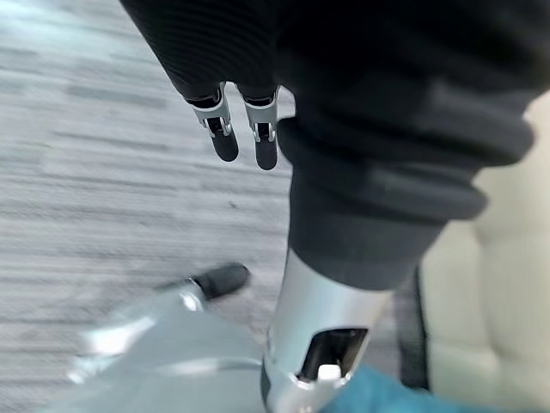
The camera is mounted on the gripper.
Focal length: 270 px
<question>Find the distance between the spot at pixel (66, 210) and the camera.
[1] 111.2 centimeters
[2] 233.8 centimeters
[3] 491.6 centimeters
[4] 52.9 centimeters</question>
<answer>4</answer>
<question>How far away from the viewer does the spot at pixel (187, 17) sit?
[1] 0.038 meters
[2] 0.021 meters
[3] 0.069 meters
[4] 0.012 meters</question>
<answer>3</answer>
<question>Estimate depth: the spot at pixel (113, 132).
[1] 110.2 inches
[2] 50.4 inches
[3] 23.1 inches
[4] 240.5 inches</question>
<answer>3</answer>
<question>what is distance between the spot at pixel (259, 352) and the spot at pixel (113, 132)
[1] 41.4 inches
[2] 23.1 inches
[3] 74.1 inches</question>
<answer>2</answer>
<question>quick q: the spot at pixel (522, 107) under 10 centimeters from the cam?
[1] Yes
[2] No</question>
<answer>1</answer>
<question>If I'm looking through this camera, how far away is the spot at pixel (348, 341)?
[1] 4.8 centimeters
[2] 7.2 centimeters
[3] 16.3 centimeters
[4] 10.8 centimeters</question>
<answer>2</answer>
